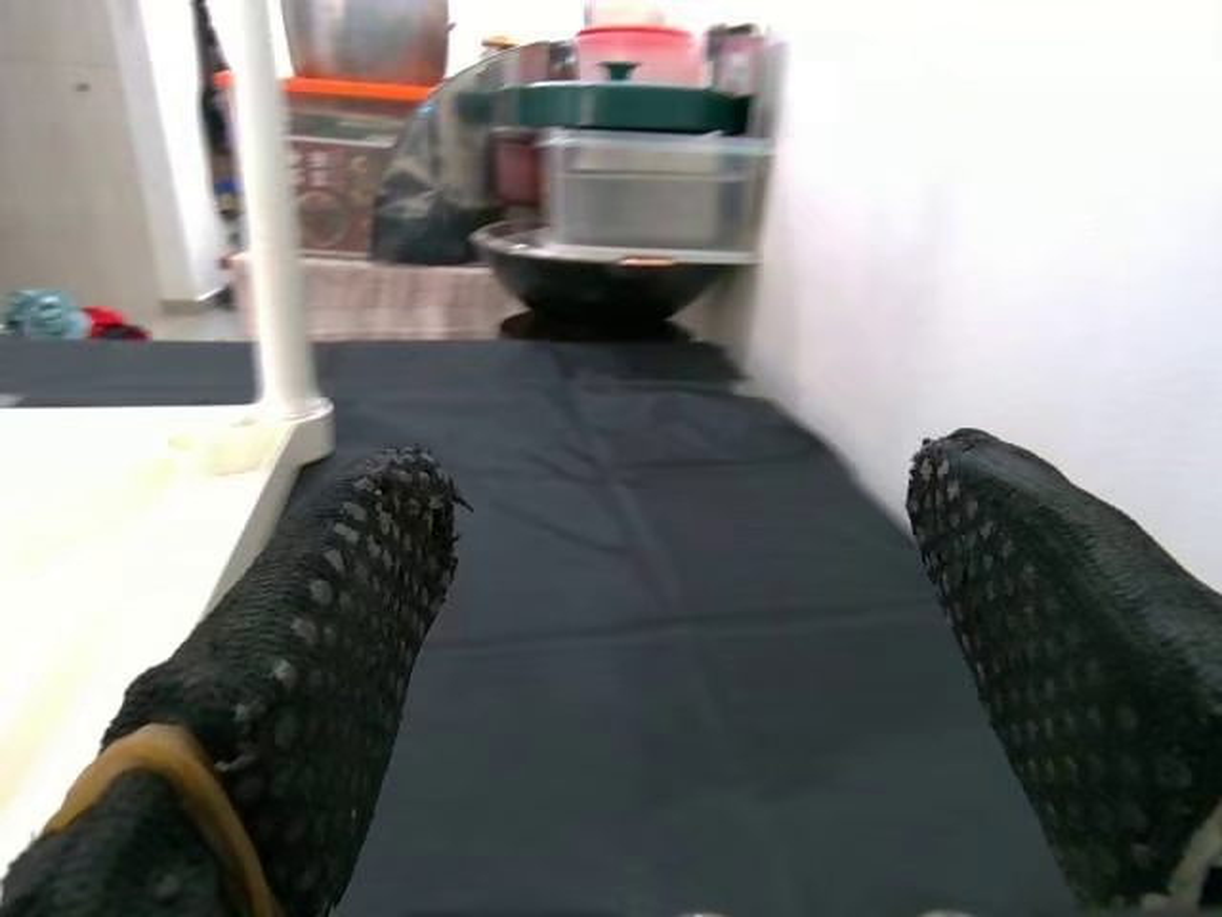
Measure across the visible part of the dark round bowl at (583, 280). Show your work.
True span ≈ 27.2 cm
Endpoints: (485, 260), (690, 302)
Apparent span = sqrt((690 - 485)^2 + (302 - 260)^2) = 209 px
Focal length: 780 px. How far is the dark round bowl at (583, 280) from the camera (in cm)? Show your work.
Depth = focal length * true span / apparent span = 780 * 27.2 / 209 = 101.5 cm
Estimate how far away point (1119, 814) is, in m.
0.064
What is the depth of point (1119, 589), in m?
0.065
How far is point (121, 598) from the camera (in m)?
0.406
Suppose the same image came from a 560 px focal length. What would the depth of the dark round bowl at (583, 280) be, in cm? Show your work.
Depth = focal length * true span / apparent span = 560 * 27.2 / 209 = 72.9 cm
